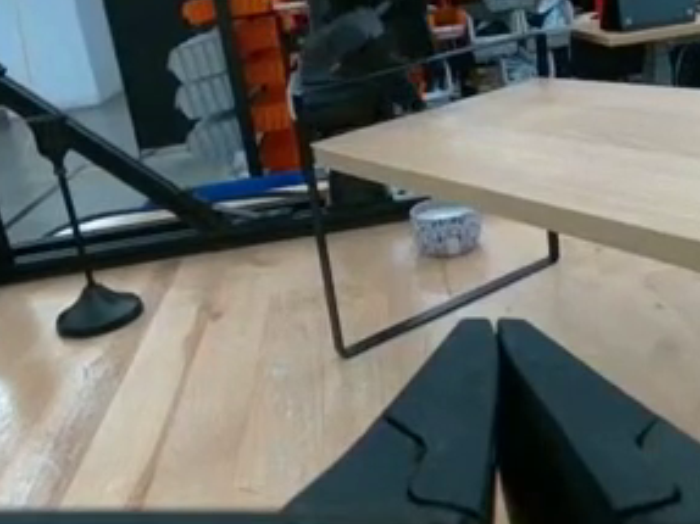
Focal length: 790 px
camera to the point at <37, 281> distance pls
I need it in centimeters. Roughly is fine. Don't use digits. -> seventy-nine centimetres
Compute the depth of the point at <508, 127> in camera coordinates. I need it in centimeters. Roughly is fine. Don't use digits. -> forty-four centimetres
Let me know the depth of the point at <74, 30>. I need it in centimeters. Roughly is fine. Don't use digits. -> four hundred fifty-two centimetres
